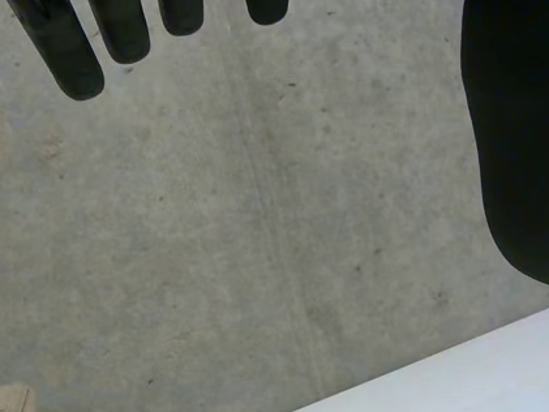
The camera is separated from the spot at pixel x=232, y=88 by 68.8 centimetres.
The z-distance from the camera to the spot at pixel x=527, y=368 is 60.5 centimetres.
The spot at pixel x=136, y=184 sits 64.8 centimetres from the camera.
Of the spot at pixel x=470, y=200 and the spot at pixel x=44, y=288, the lower depth value goes to the spot at pixel x=44, y=288.
The spot at pixel x=198, y=363 appears at a camera distance of 65.6 centimetres.
From where the picture was taken, the spot at pixel x=245, y=184 is about 68.6 centimetres away.
Measured in 3D, the distance from the spot at pixel x=198, y=363 to the spot at pixel x=245, y=184 is 23.9 centimetres.
